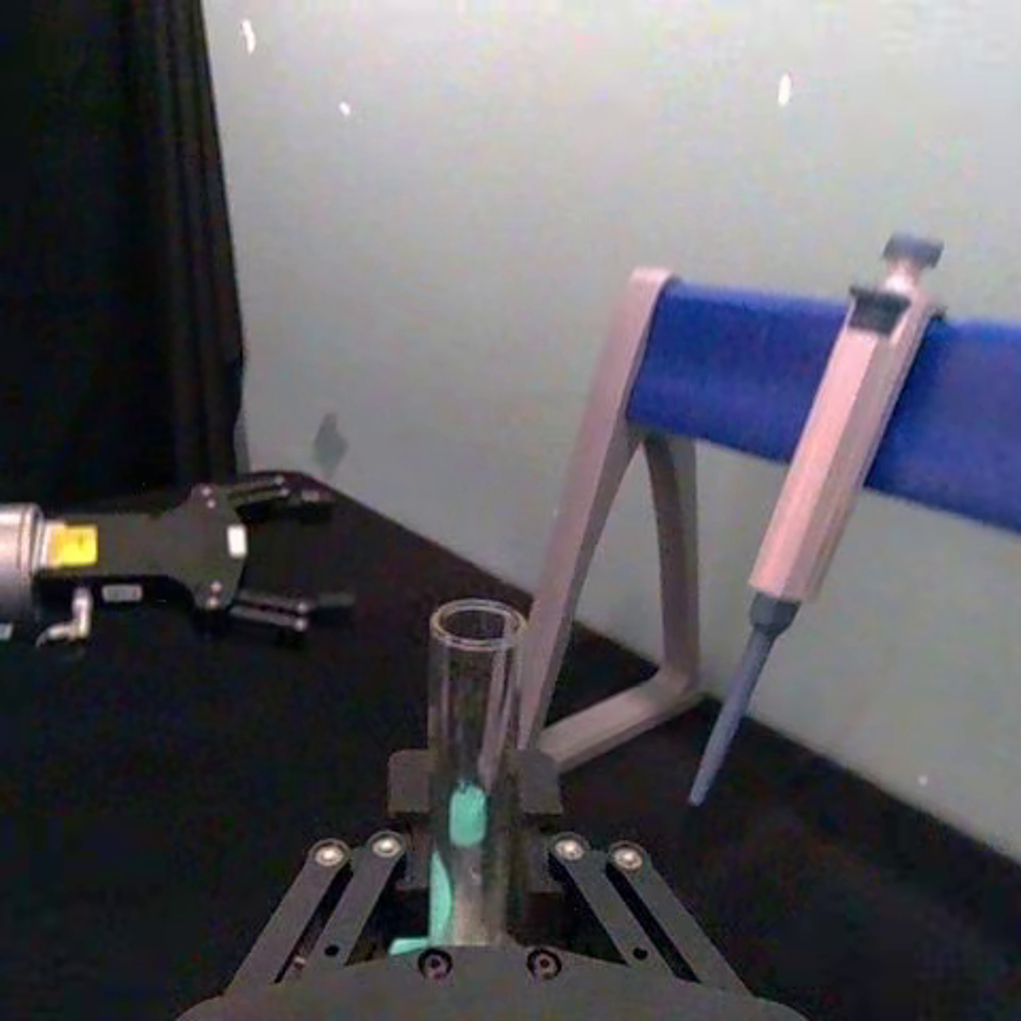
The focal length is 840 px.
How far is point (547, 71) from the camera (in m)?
0.558
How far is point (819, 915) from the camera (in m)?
0.380
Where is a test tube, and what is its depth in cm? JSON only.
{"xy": [469, 819], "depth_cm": 14.0}
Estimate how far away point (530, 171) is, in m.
0.592
